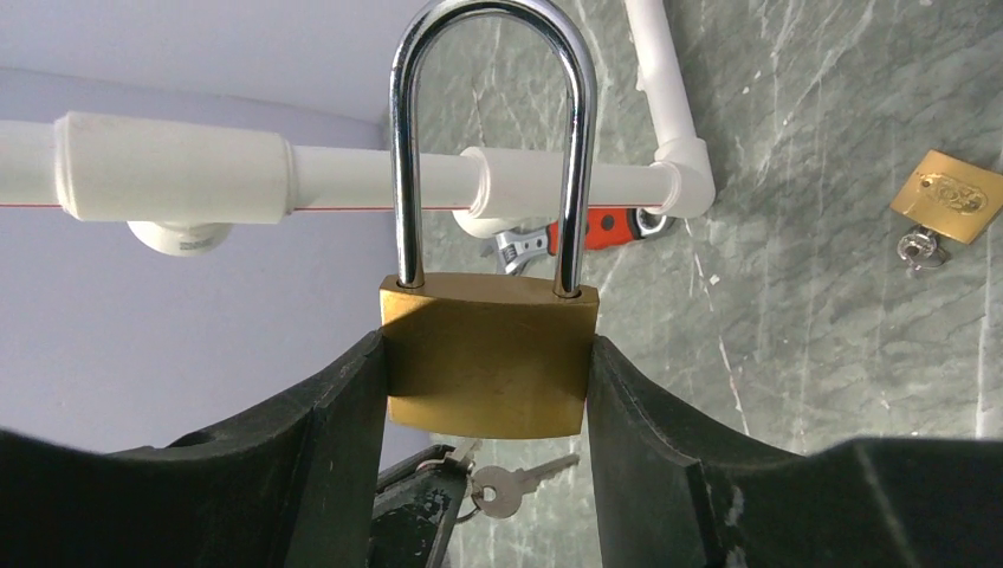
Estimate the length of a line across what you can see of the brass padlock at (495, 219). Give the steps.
Physical size: about 4.5 cm
Edge pixels: (396, 219), (584, 219)
Size in pixels = 584 - 396 = 188 px
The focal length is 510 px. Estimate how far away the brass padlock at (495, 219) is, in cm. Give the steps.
Depth = focal length * physical size / size in pixels = 510 * 4.5 / 188 = 12.2 cm
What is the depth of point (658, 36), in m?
0.349
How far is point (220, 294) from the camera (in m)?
0.671
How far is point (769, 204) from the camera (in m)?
0.312
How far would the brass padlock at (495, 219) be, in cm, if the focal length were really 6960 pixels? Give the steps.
Depth = focal length * physical size / size in pixels = 6960 * 4.5 / 188 = 166.6 cm
